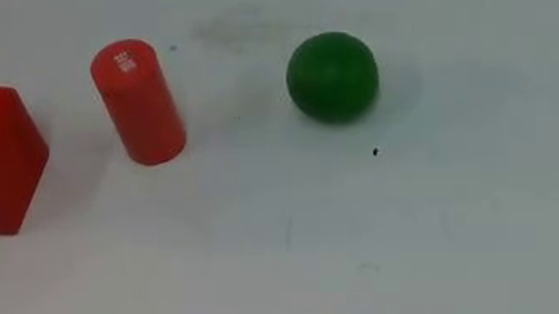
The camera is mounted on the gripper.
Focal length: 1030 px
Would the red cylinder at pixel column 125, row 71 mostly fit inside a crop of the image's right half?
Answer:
no
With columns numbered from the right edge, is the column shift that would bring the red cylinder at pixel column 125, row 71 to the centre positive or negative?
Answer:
negative
